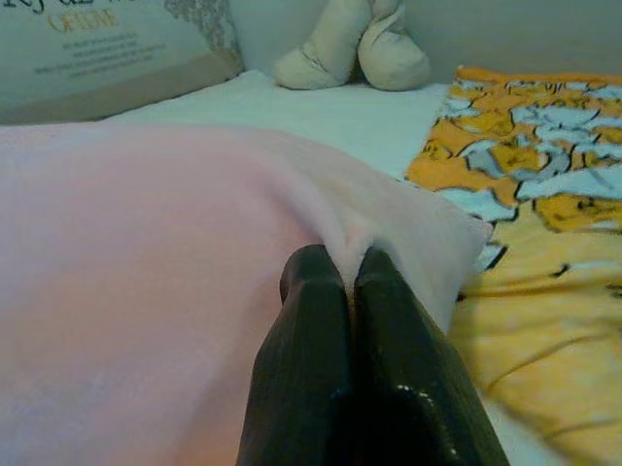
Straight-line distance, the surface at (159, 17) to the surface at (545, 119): 104 cm.
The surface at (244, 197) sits 13 cm from the camera.
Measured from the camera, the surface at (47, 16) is 88 cm away.
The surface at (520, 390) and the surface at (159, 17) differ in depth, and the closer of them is the surface at (520, 390).
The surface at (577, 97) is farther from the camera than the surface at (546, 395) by 65 cm.
